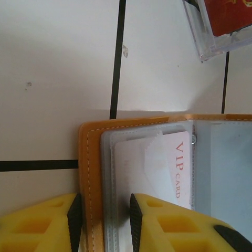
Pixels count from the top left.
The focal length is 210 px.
Is 1 cm more than the distance from the fingertips to the card holder at (145, 174)?
no
How far should the end effector advance along its axis to be level with the red card at (234, 16)? (in cm) Digits only.
6.7
Move the end effector until it points at the red card at (234, 16) — how far in each direction, sideways and vertical? (in cm)
right by 7.5, up by 7.7
